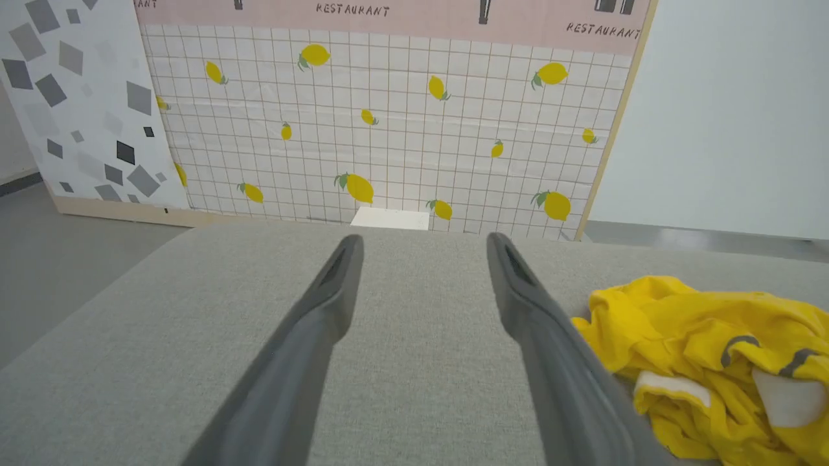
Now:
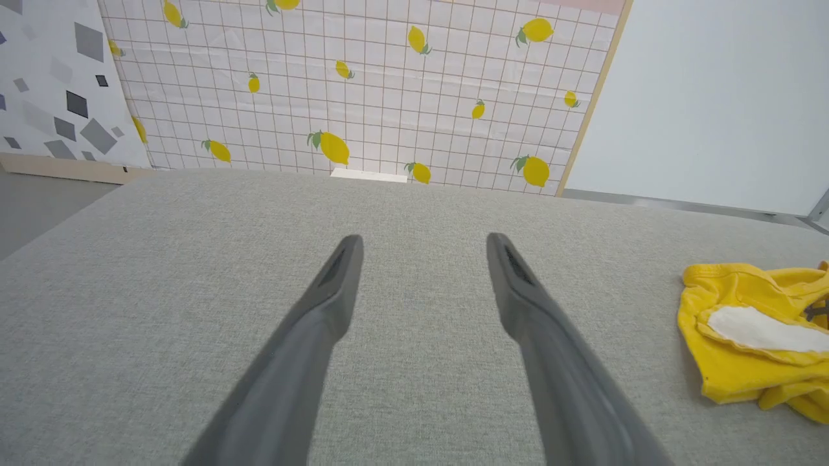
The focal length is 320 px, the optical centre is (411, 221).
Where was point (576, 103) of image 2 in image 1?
[594, 140]
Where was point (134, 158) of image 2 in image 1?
[175, 201]
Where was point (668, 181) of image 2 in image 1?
[694, 210]
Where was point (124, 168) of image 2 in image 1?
[165, 209]
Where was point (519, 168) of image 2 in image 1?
[540, 203]
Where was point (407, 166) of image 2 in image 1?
[428, 203]
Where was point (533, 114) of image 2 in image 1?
[552, 152]
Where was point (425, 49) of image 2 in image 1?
[444, 96]
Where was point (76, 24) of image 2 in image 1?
[128, 83]
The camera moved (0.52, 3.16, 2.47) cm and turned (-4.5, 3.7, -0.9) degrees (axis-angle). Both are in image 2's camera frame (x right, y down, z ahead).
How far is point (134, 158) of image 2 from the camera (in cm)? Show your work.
Same point in image 1: (175, 201)
Lens distortion: small
Without the rotation = (175, 201) rotated by (4.5, -3.7, 0.9) degrees = (140, 170)
Disparity in y = 170 - 158 = 12 px
Pixels from centre = 170 - 221 = -51 px
Depth = (focal length · move down - pixels from centre · move ahead) / disparity = (320 · 3.16 - (-51) · 2.47) / 12 = (1011.2 - (-125.97)) / 12 = 1137.17 / 12 = 94.8 cm
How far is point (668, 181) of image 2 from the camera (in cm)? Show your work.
Same point in image 1: (694, 210)
Lens distortion: too large to triangulate
Depth by eye ≈ 111.2 cm
